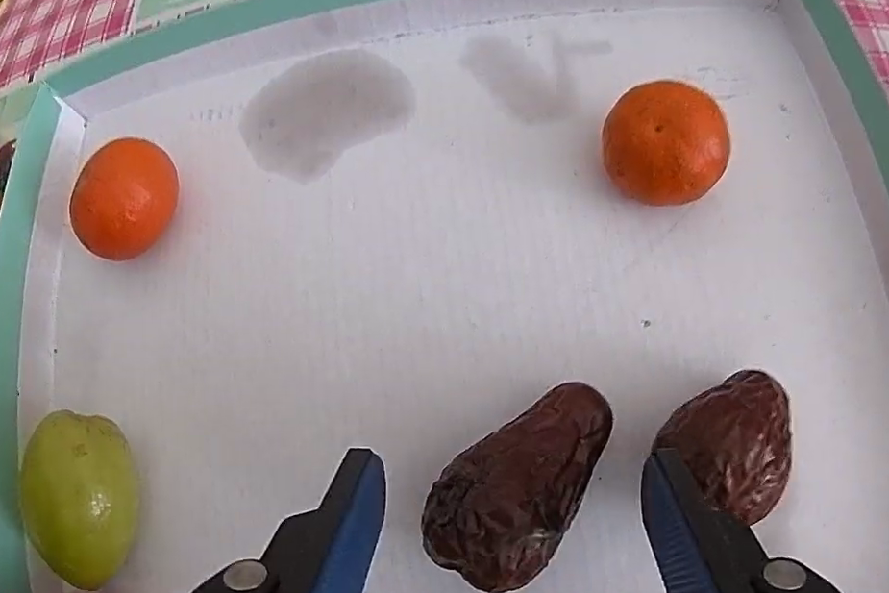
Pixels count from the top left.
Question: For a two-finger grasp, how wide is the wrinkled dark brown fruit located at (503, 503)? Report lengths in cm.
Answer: 3 cm

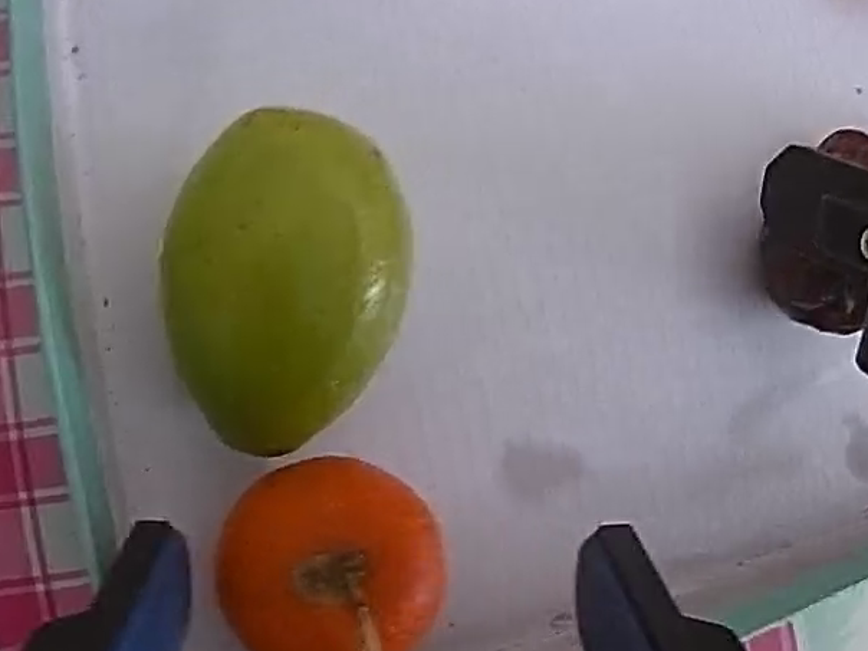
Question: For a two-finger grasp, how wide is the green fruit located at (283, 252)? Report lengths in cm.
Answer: 4 cm

